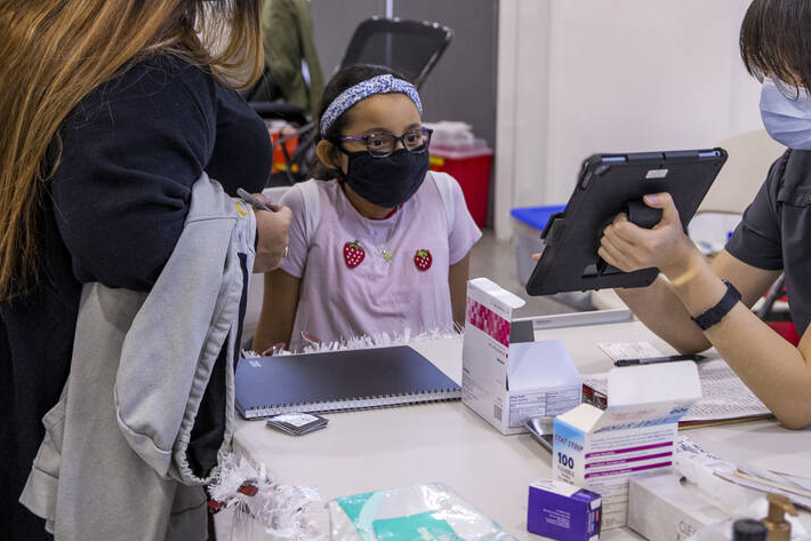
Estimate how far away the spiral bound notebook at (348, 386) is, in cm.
174.7
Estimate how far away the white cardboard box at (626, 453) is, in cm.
131.7
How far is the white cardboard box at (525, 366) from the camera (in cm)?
159.9
